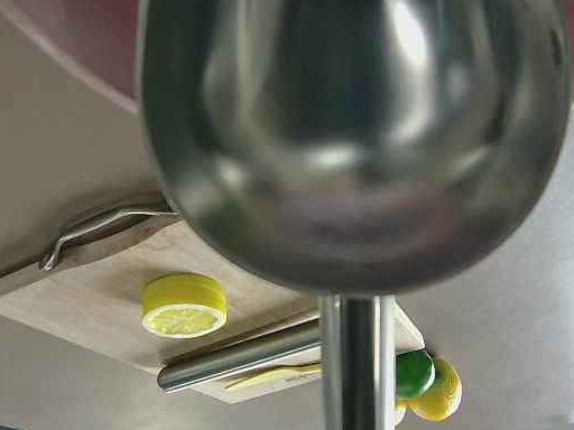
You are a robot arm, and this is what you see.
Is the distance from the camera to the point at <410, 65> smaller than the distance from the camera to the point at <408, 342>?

Yes.

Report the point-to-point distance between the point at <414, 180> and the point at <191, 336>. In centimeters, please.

33.5 centimetres.

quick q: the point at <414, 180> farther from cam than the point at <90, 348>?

No.

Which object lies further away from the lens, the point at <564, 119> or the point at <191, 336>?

The point at <191, 336>.

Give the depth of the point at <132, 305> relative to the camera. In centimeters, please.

39.7 centimetres.

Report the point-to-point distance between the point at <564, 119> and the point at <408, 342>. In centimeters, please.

44.1 centimetres.

